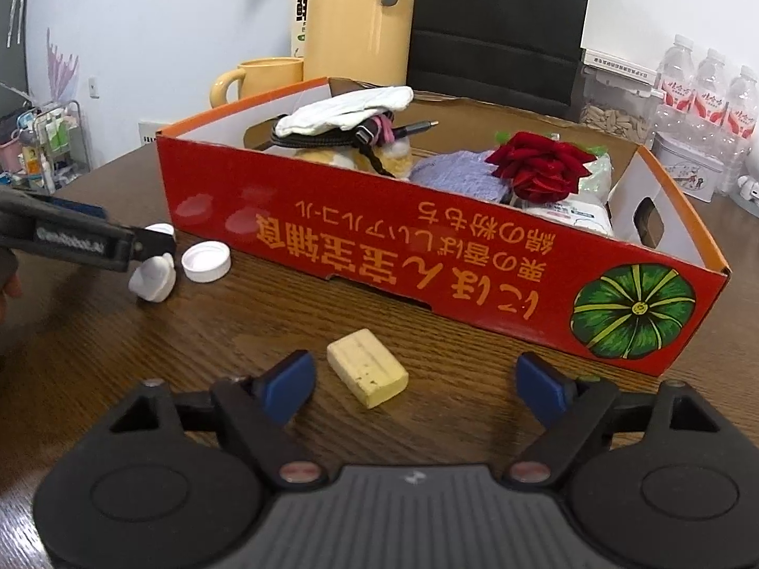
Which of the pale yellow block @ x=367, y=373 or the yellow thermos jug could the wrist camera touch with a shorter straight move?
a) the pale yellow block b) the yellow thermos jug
a

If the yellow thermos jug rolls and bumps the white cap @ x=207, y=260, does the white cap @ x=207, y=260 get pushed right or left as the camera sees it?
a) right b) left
b

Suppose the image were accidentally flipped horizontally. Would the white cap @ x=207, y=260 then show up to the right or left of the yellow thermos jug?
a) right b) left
a

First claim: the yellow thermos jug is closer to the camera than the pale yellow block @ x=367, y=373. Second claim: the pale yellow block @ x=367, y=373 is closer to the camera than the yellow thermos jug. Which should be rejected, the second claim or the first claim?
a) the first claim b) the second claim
a

